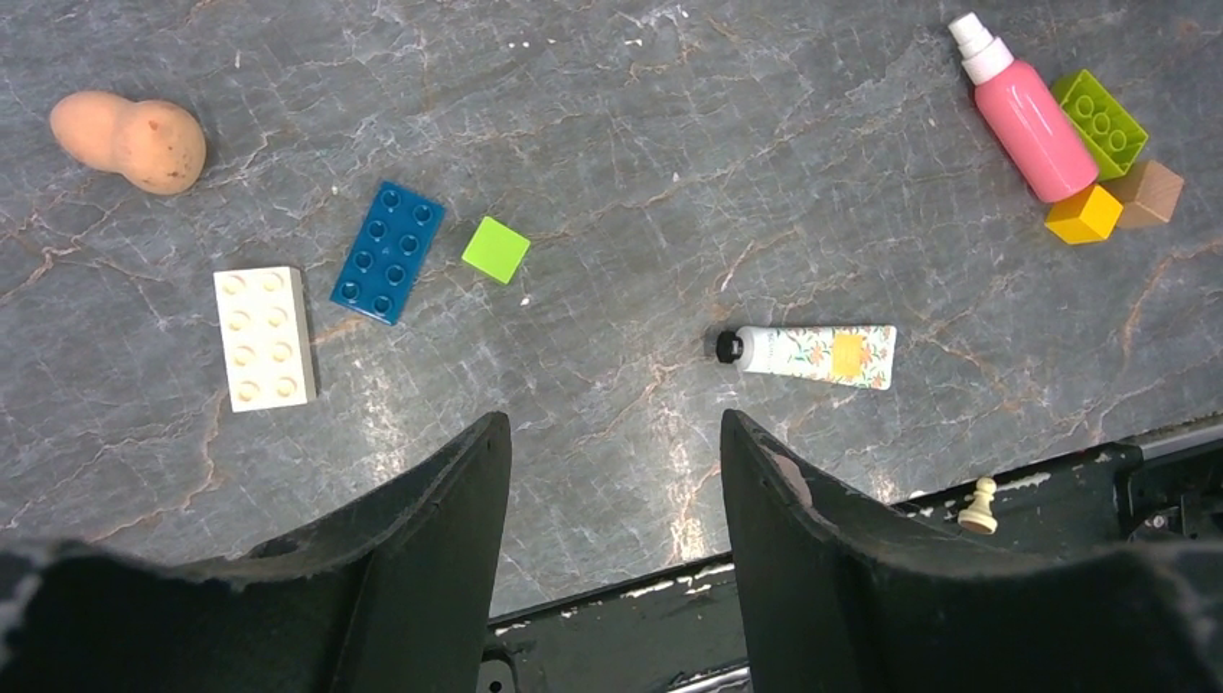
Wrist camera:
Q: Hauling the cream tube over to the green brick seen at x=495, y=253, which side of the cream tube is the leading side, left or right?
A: Left.
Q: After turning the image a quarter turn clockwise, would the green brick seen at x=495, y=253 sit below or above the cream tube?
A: Above.
